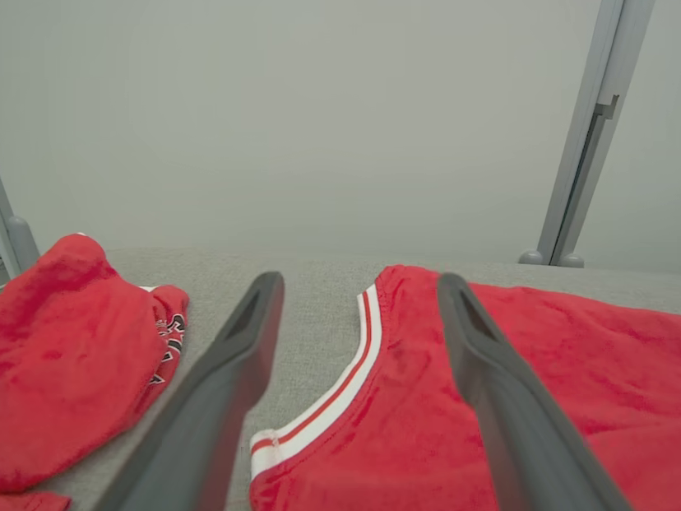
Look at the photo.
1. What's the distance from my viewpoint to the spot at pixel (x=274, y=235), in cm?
76.2 centimetres
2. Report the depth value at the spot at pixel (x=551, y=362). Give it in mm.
241 millimetres
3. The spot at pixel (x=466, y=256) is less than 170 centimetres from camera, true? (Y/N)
Y
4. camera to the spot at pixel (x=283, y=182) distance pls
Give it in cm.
70.6 centimetres
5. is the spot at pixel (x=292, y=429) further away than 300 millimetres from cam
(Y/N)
N
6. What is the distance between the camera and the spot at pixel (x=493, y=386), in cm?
7.2 centimetres
